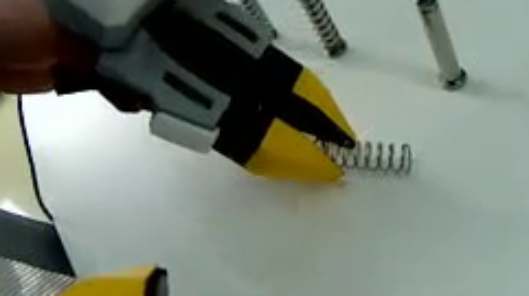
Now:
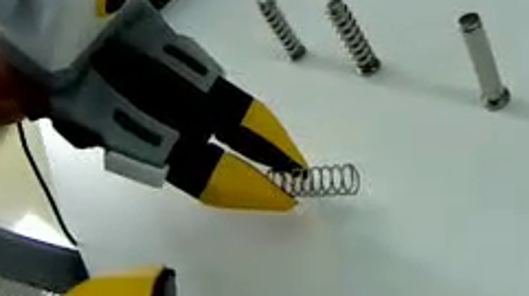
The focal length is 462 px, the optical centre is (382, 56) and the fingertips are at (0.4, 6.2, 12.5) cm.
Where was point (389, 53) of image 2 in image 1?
[356, 36]
